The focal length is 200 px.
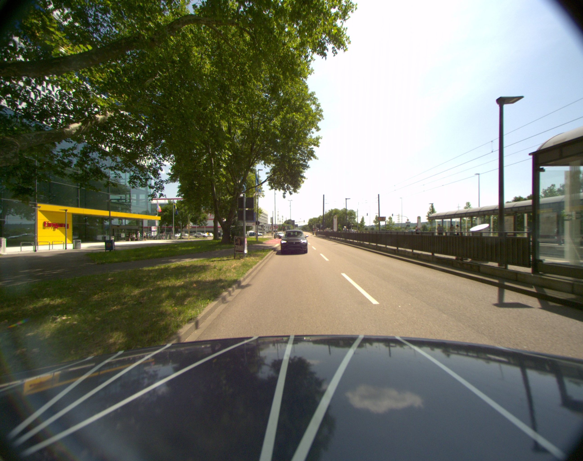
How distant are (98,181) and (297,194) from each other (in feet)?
50.9

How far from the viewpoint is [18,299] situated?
183 inches

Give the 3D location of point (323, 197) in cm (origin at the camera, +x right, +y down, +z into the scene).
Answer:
(657, -732, 4311)

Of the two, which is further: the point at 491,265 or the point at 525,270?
the point at 491,265

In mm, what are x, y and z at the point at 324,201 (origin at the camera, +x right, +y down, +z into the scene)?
(6606, -6530, 43137)

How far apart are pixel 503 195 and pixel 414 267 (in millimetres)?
3767

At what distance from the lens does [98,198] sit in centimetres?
4531

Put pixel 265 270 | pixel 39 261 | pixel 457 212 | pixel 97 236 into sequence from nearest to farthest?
pixel 265 270
pixel 39 261
pixel 457 212
pixel 97 236

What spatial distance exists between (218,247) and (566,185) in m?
18.9

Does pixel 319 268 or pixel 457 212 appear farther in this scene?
pixel 457 212

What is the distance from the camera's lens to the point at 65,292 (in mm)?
5084

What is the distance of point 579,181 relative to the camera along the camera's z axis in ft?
13.1

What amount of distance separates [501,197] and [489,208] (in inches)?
655

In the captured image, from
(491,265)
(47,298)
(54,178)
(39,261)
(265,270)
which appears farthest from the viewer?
(39,261)

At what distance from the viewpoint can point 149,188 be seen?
1233 centimetres

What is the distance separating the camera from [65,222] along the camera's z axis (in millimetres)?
28341

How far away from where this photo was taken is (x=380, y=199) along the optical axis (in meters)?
43.1

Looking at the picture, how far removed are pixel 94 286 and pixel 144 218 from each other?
43004mm

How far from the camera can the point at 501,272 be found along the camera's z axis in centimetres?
566

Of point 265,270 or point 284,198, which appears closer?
point 265,270

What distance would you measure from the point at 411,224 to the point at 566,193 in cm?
6433

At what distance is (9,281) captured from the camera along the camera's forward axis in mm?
7741

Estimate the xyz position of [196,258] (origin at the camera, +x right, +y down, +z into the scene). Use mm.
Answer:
(-6015, 1617, 12807)
